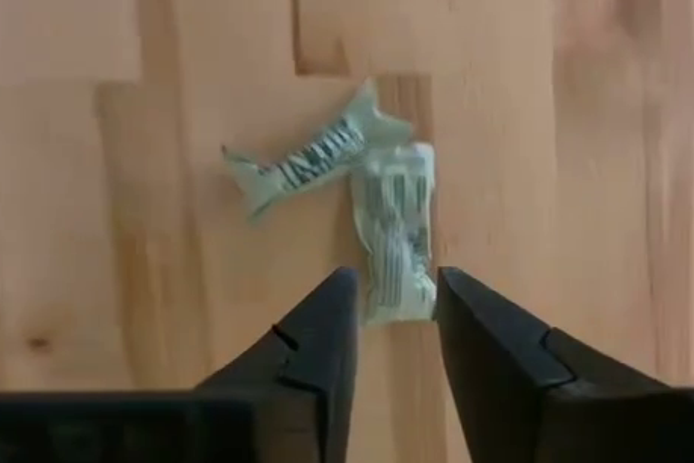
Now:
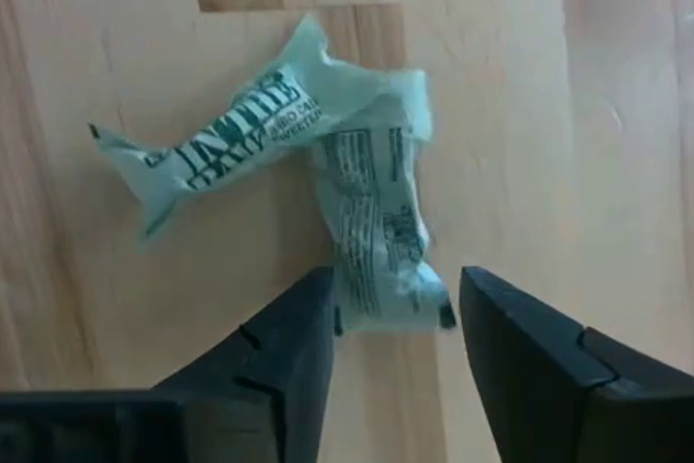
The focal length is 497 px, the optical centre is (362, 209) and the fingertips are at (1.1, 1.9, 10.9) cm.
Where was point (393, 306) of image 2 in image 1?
[410, 298]
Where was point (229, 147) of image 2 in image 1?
[310, 166]
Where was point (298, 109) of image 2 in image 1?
[356, 145]
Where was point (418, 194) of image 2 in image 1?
[430, 220]
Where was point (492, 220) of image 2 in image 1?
[490, 237]
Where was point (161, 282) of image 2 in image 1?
[255, 252]
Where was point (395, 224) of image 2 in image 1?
[414, 240]
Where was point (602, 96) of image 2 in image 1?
[583, 151]
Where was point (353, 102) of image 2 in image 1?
[393, 143]
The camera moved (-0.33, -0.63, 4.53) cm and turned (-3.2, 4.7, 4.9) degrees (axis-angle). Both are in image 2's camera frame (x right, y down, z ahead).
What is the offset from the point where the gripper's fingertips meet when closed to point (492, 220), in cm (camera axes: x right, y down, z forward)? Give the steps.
In image 1: (490, 237)
Lens distortion: small
Without the rotation = (490, 237) rotated by (3.2, -4.7, -4.9) degrees = (448, 200)
Shift in x = 448 - 492 = -44 px
Pixels from centre = 448 - 362 = 86 px
Depth = (focal length * move right - pixels from centre * move ahead) / shift = (497 * (-0.33) - 86 * 4.53) / (-44) = (-164.01 - 389.58) / (-44) = -553.59 / (-44) = 12.6 cm
Right of the camera = (x - centre x) * depth / focal length = (492 - 362) * 12.6 / 497 = 3.3 cm
Down from the camera = (y - centre y) * depth / focal length = (220 - 209) * 12.6 / 497 = 0.3 cm
Offset = (right, down, depth) - fingertips = (3.3, 0.3, 12.6) - (1.1, 1.9, 10.9) = (2.2, -1.6, 1.7) cm
Would the fingertips close on that exact spot? no
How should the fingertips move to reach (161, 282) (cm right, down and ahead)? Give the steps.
In image 1: (255, 252)
Lens distortion: small
Without the rotation = (255, 252) rotated by (3.2, -4.7, -4.9) degrees = (215, 236)
Shift in x = 215 - 161 = 54 px
Pixels from centre = 215 - 362 = -147 px
Depth = (focal length * move right - pixels from centre * move ahead) / shift = (497 * (-0.33) - (-147) * 4.53) / 54 = (-164.01 - (-665.91)) / 54 = 501.9 / 54 = 9.3 cm
Right of the camera = (x - centre x) * depth / focal length = (161 - 362) * 9.3 / 497 = -3.8 cm
Down from the camera = (y - centre y) * depth / focal length = (282 - 209) * 9.3 / 497 = 1.4 cm
Offset = (right, down, depth) - fingertips = (-3.8, 1.4, 9.3) - (1.1, 1.9, 10.9) = (-4.9, -0.5, -1.6) cm
Would the fingertips close on that exact spot? maybe
